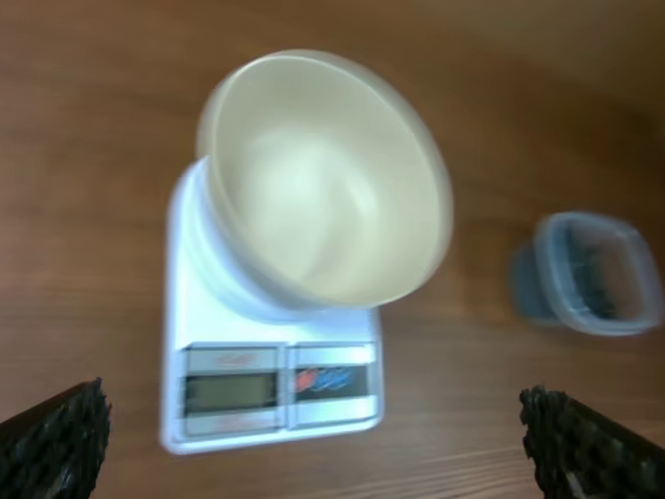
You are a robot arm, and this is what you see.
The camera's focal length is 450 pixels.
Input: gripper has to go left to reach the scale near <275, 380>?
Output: Yes.
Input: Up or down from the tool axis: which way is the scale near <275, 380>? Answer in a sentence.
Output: The gripper should go down.
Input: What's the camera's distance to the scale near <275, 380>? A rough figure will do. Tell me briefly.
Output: Depth: 30 centimetres.
